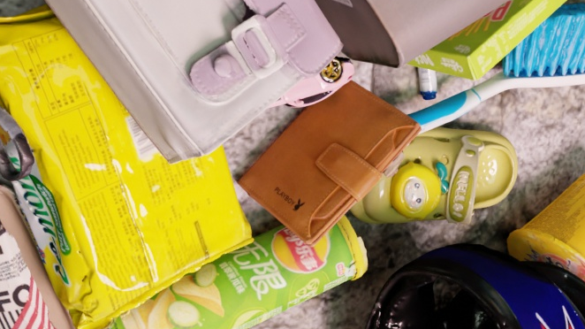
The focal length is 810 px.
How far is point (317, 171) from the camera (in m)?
0.647
